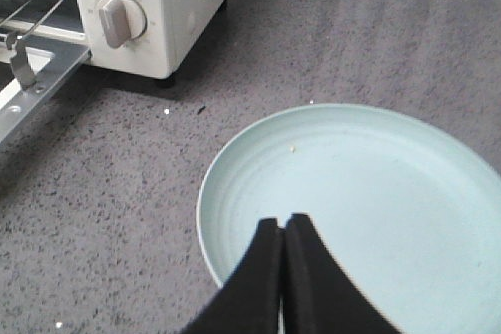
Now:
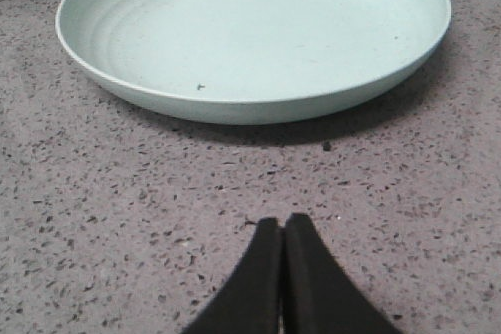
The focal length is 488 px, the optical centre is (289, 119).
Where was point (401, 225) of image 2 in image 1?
out of view
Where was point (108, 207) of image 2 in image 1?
out of view
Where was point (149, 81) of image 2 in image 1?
hidden
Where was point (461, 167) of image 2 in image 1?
out of view
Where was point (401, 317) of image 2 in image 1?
out of view
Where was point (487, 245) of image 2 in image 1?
out of view
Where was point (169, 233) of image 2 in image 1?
out of view
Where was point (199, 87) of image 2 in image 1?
hidden
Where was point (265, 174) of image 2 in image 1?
out of view
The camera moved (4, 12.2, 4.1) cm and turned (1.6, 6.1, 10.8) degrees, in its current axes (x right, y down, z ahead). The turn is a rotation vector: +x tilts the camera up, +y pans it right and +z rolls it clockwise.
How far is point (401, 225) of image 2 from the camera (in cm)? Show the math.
Same point in image 1: out of view, so can't triangulate
Estimated depth ~ 17.3 cm
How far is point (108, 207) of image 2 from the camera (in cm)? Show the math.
Same point in image 1: out of view, so can't triangulate
Estimated depth ~ 18.0 cm
